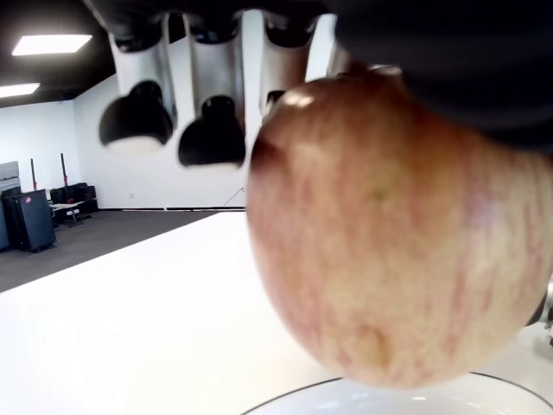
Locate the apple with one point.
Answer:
[388, 243]

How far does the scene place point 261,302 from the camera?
1.350ft
